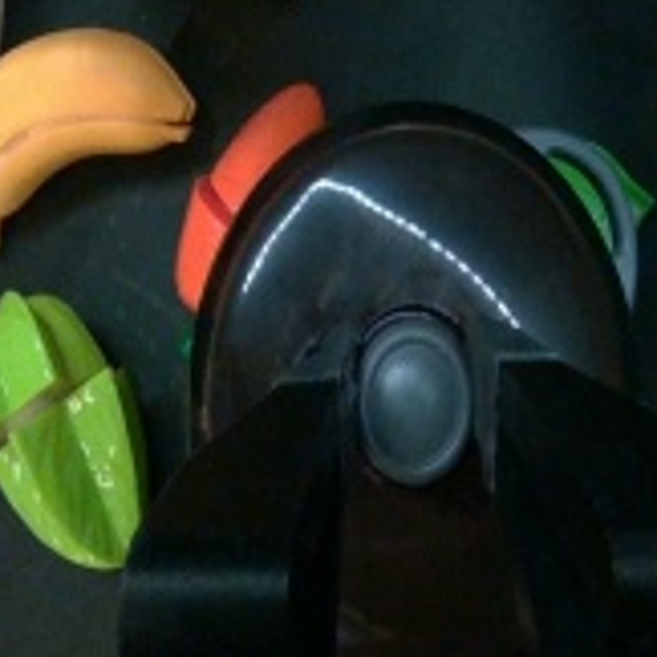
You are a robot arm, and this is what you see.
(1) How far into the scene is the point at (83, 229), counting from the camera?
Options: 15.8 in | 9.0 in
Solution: 9.0 in
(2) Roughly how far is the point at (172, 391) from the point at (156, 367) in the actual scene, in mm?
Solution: 9 mm
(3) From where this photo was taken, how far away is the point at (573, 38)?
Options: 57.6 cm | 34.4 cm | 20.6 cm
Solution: 20.6 cm
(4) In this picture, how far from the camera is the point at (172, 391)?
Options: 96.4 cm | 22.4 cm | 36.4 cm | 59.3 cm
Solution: 22.4 cm
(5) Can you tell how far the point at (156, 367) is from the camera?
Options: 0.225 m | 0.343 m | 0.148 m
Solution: 0.225 m
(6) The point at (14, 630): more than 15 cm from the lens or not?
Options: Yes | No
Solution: Yes
